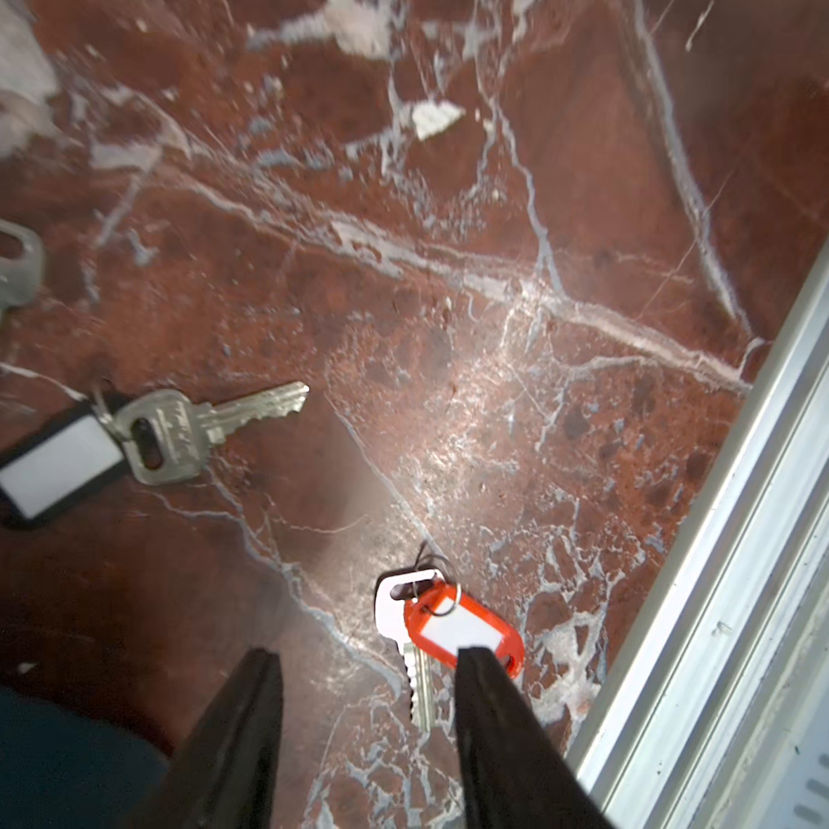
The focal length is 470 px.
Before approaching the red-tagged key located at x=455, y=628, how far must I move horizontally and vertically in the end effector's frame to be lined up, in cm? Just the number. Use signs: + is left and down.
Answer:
-2.9, 4.4
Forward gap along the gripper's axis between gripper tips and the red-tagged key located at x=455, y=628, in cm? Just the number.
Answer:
4.6
